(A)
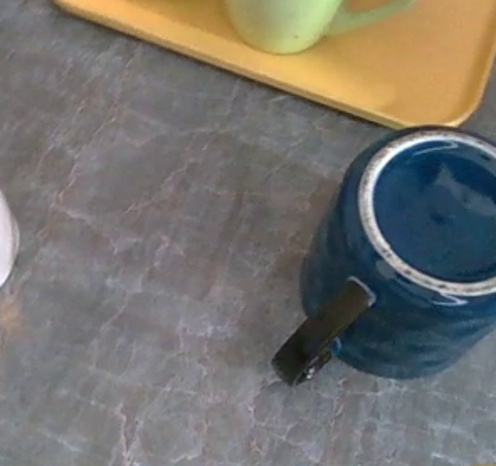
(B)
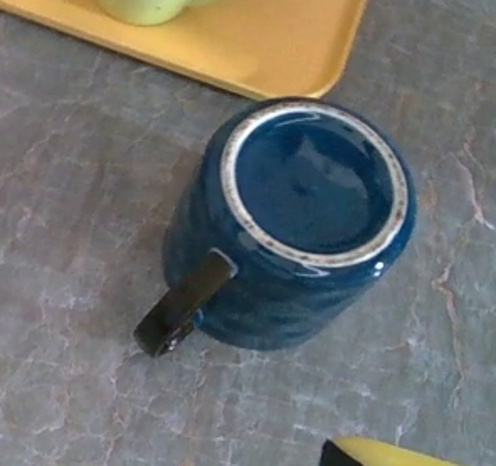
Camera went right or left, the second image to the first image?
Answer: Left
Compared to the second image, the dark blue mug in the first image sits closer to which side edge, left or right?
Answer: Right
